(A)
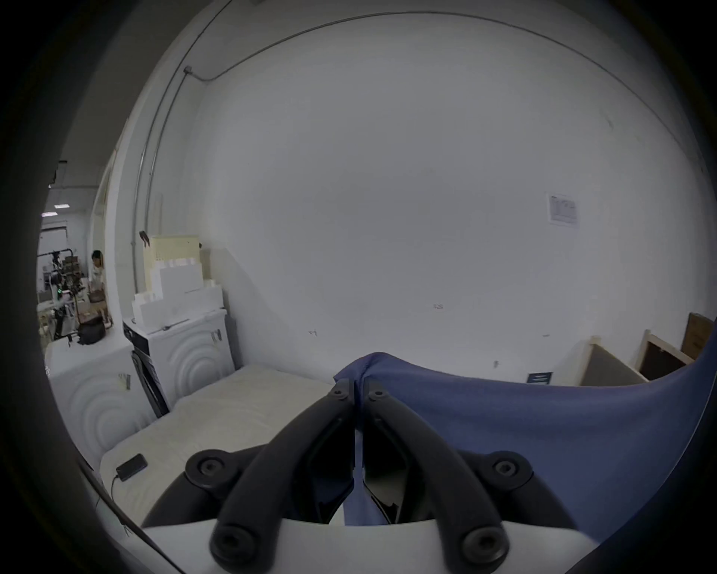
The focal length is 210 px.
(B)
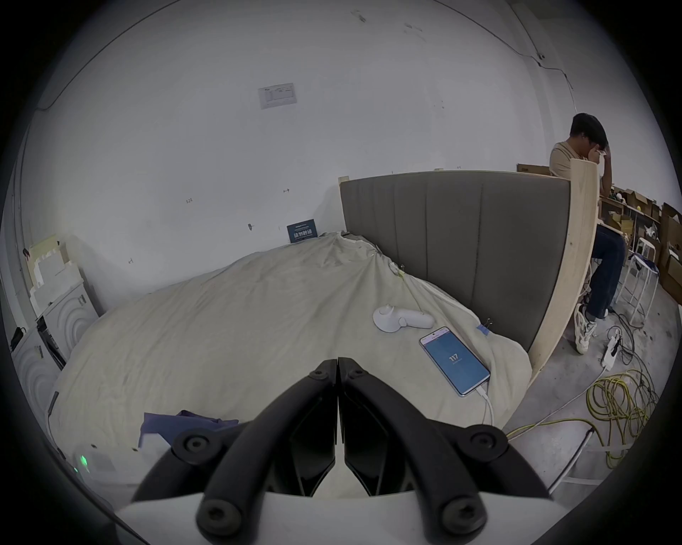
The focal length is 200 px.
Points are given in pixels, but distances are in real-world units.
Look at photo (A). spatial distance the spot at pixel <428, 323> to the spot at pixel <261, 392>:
88 cm.
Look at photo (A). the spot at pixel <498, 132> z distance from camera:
68 cm.
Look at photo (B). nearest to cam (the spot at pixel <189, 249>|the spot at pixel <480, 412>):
The spot at pixel <480, 412>.
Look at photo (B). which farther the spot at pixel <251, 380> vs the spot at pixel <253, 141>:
The spot at pixel <253, 141>.
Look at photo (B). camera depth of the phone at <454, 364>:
30 cm.
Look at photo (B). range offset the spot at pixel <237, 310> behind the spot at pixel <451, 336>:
24 cm.
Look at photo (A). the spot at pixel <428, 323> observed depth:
92 cm.
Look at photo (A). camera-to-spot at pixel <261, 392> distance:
90 cm.
